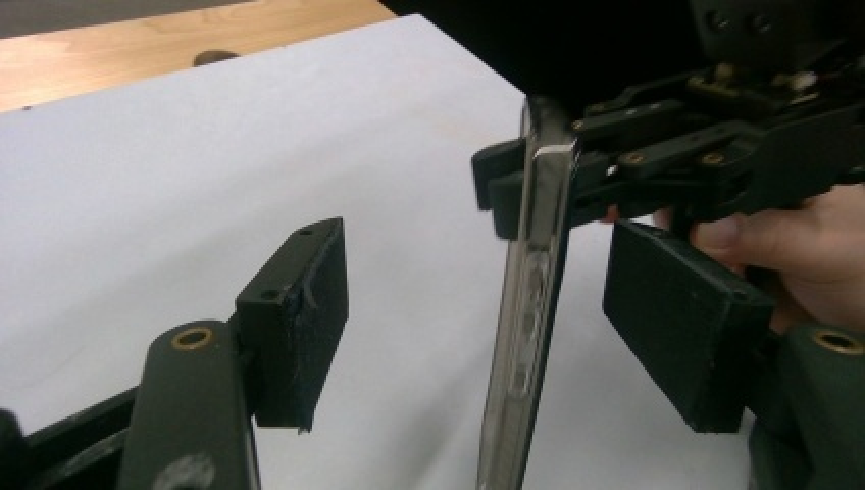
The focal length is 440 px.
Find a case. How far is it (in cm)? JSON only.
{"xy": [531, 307], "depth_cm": 10.2}
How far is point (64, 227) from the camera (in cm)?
24.4
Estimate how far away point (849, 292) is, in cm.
17.1
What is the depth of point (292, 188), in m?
0.31
